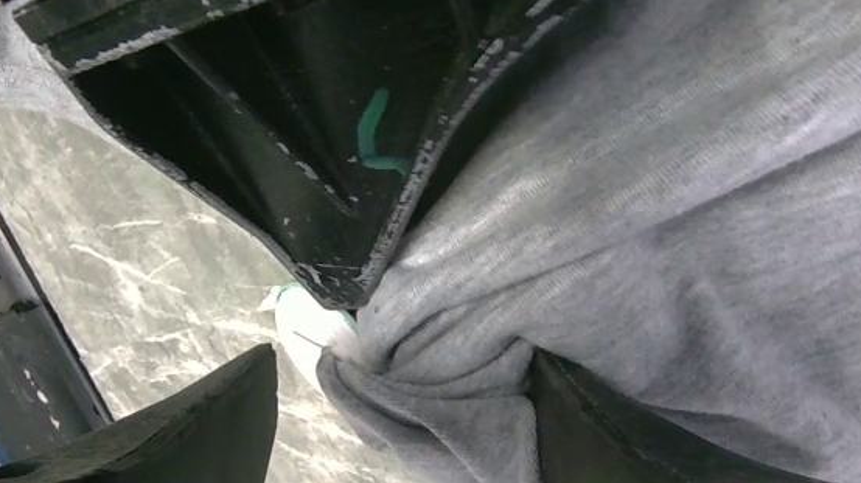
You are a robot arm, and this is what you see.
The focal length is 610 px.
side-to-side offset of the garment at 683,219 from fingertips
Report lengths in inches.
2.3 inches right.
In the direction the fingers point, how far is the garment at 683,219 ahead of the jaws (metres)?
0.008 metres.
